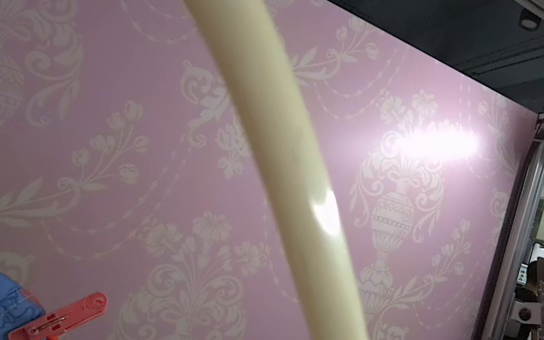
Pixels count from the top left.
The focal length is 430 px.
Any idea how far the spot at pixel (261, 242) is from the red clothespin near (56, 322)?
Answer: Roughly 37.5 cm.
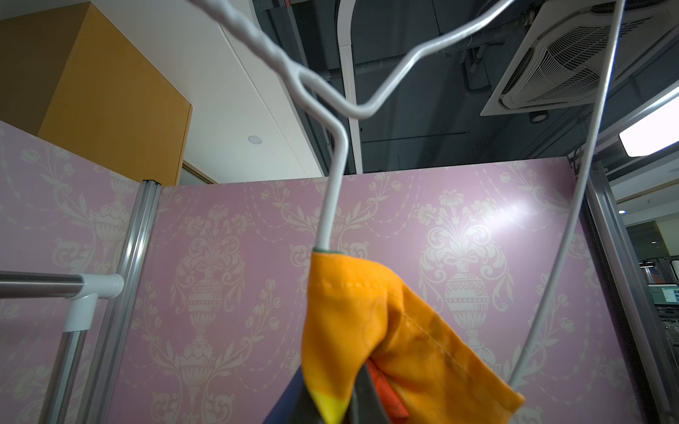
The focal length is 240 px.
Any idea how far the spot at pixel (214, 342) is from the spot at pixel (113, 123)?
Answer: Roughly 142.4 cm.
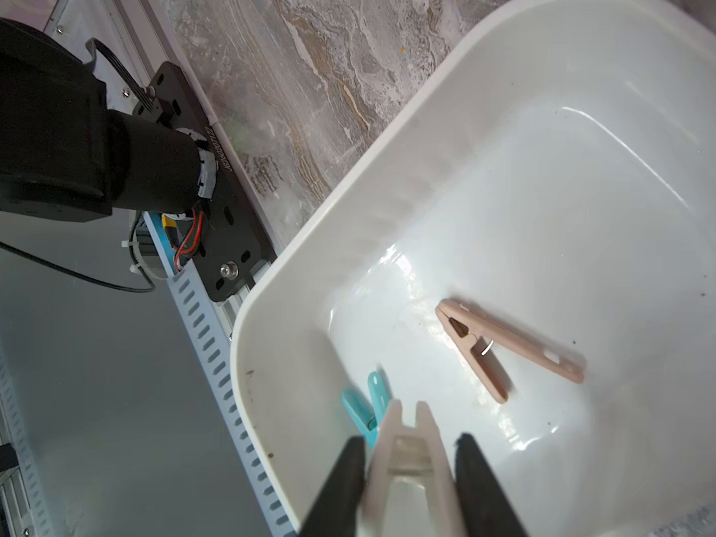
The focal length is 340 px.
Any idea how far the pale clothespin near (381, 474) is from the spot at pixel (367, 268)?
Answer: Roughly 14.7 cm.
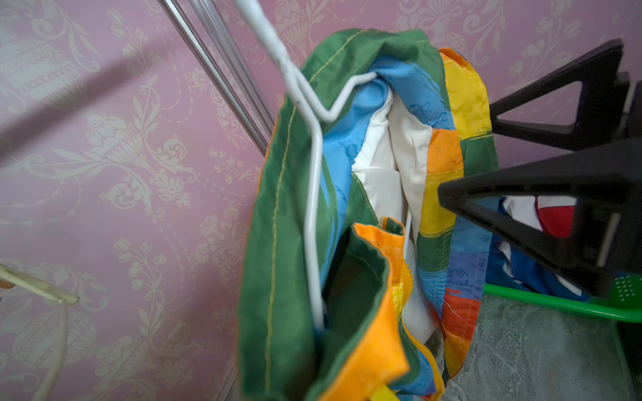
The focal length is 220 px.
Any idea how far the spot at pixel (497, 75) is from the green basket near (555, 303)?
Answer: Roughly 37.0 cm.
